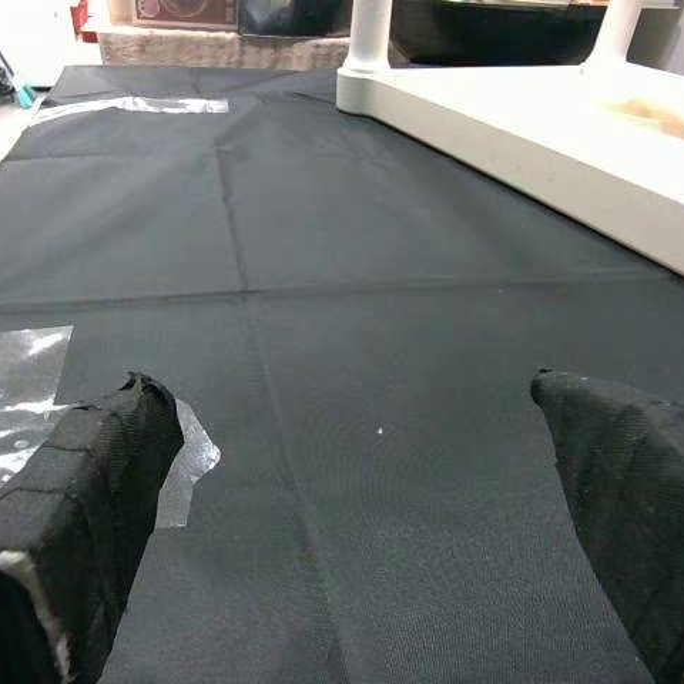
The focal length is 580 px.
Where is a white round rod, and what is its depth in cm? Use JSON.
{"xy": [368, 49], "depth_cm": 55.8}
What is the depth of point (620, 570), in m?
0.079
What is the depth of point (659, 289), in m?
0.306
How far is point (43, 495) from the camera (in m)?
0.066
